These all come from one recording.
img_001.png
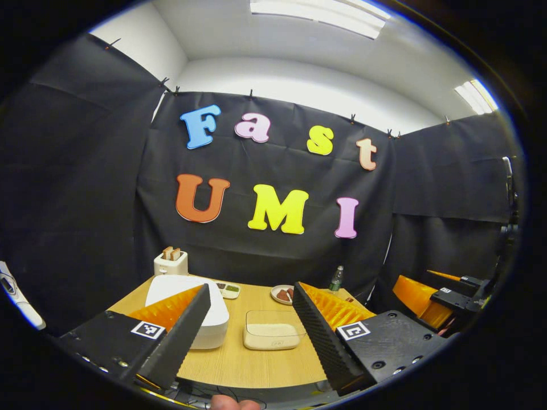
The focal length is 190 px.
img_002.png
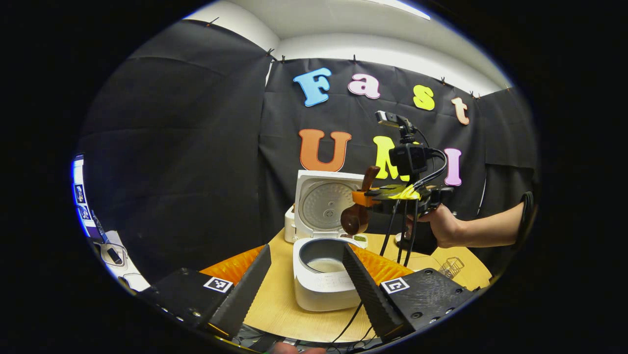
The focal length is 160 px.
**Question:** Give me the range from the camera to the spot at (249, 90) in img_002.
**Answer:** 734 mm.

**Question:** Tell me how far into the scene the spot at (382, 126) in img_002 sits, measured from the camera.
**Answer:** Roughly 839 mm from the viewpoint.

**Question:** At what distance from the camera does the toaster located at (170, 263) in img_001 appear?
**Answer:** Its depth is about 647 mm.

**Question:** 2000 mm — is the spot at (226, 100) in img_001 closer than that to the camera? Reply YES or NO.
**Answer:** YES.

